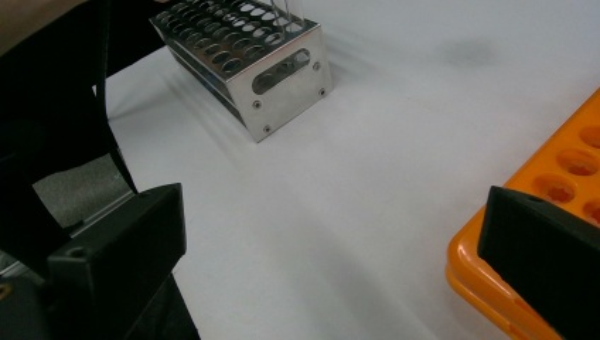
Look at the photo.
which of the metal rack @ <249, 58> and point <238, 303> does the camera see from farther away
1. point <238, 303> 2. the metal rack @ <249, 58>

2

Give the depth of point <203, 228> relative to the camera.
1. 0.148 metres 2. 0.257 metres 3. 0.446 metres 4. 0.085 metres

2

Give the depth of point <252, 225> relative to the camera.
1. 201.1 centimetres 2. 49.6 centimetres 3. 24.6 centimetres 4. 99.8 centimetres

3

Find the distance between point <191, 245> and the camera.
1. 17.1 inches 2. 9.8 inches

2

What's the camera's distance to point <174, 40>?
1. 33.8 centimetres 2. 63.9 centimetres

1

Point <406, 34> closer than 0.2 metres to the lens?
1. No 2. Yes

1

